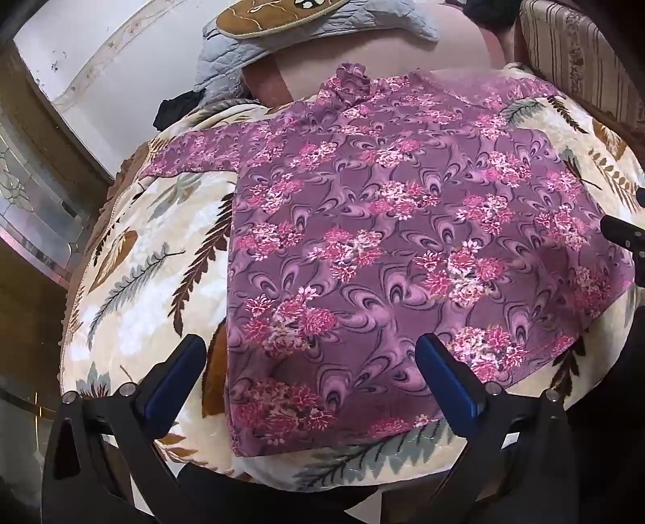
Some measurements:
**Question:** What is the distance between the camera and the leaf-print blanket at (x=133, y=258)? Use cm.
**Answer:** 33.6 centimeters

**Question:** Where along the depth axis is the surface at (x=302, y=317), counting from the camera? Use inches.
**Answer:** 7.4 inches

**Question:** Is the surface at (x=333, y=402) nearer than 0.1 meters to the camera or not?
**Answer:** No

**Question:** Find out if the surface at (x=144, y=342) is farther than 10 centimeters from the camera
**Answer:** Yes

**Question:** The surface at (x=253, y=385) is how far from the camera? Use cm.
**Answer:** 16.5 centimeters

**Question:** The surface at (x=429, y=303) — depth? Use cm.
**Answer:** 16.7 centimeters

